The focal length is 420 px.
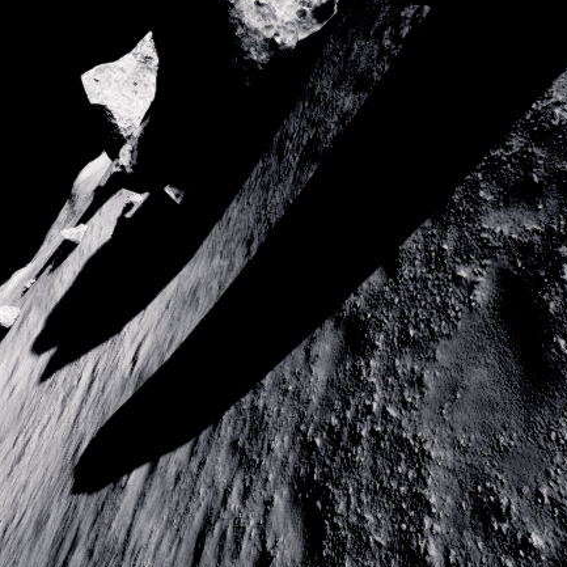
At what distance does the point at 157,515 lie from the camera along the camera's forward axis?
8722 millimetres

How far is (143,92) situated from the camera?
3207 cm

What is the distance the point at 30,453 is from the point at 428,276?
73.4 feet

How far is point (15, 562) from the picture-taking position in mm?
14911

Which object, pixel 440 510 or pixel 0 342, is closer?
pixel 440 510

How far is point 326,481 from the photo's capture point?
195 inches

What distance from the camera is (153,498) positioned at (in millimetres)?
9346

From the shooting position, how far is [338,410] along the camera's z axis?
5336mm

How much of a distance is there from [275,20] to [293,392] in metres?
12.6

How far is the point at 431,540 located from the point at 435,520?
135mm

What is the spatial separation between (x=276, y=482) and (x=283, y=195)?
801 cm

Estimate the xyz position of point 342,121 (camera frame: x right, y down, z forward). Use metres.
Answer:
(1.50, -4.16, 10.22)

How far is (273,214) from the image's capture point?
12.1m

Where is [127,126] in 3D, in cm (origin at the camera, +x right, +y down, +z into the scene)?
(-1230, -1252, 3205)

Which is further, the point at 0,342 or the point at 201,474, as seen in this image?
the point at 0,342

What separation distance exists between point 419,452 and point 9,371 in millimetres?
34439

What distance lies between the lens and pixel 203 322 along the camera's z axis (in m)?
13.0

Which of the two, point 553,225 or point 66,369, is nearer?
point 553,225

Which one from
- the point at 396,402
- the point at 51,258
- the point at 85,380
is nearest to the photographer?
the point at 396,402

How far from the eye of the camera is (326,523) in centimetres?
465

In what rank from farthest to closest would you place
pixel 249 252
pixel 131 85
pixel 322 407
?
pixel 131 85 > pixel 249 252 > pixel 322 407

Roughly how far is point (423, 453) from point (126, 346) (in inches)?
697

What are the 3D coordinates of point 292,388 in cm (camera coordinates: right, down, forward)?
(14, 154, 659)
